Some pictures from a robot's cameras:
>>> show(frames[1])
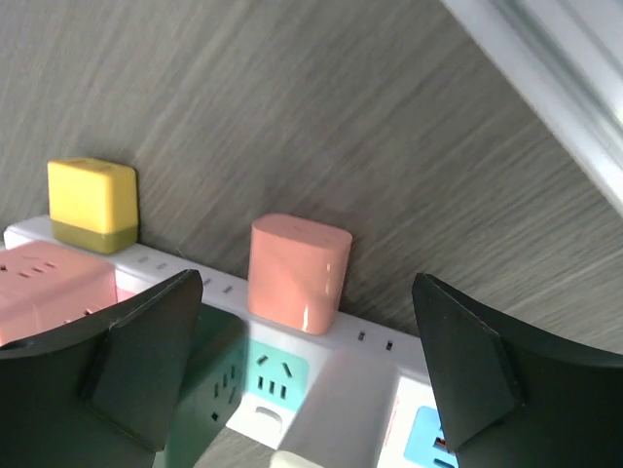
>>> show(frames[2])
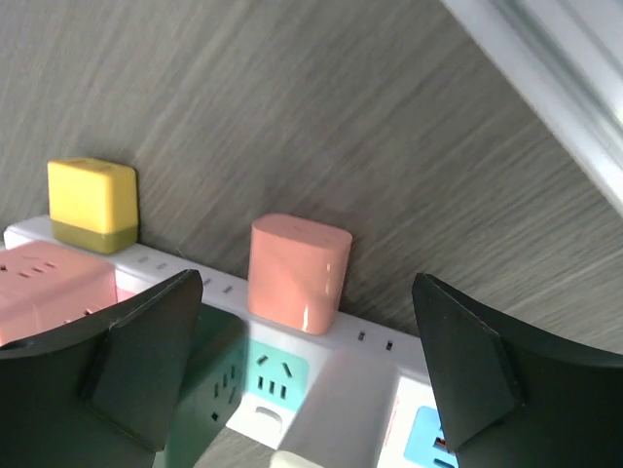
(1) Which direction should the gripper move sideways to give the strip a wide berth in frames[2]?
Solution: left
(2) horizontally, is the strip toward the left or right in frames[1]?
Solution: right
